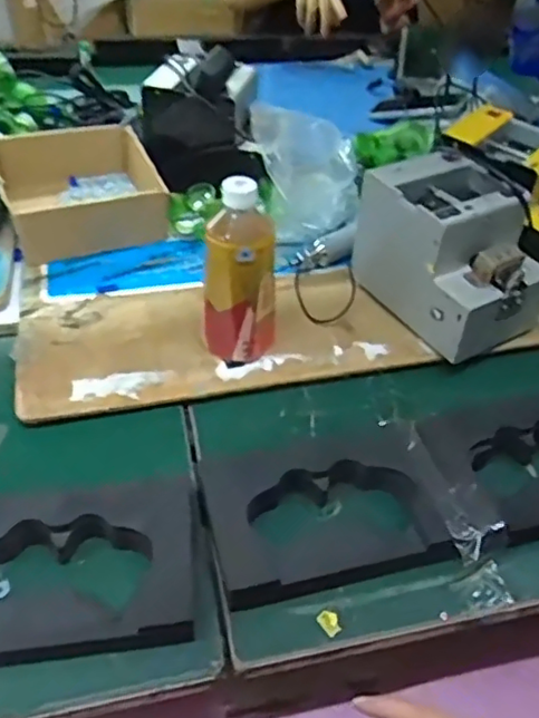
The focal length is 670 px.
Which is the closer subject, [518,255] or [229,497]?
[229,497]

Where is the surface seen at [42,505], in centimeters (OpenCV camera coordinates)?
(-17.7, 11.5, 53.3)

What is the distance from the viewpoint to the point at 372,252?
745mm

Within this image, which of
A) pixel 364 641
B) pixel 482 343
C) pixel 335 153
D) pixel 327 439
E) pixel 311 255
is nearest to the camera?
pixel 364 641

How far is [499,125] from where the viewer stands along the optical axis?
814 millimetres

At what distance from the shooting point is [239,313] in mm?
665

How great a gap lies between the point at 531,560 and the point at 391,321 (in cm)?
30.8

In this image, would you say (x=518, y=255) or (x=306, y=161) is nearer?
(x=518, y=255)

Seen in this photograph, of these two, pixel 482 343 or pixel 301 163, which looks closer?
pixel 482 343

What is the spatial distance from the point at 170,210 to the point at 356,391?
359 mm

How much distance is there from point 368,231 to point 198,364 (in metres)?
0.240

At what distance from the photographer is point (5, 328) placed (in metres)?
0.722

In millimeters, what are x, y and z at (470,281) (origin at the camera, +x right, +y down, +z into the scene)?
(206, -80, 678)

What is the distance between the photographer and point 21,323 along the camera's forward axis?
725 mm

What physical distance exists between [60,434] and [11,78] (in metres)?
0.636

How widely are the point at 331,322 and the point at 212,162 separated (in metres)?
0.304

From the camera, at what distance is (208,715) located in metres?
0.541

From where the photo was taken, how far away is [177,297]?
0.761 m

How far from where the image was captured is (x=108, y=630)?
475 millimetres

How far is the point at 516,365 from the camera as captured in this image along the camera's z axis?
2.378 ft

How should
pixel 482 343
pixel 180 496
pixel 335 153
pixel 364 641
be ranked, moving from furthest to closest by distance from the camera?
1. pixel 335 153
2. pixel 482 343
3. pixel 180 496
4. pixel 364 641

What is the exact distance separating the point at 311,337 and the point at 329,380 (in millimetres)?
74

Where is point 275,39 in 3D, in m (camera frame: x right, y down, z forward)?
(0.013, -0.720, 1.501)
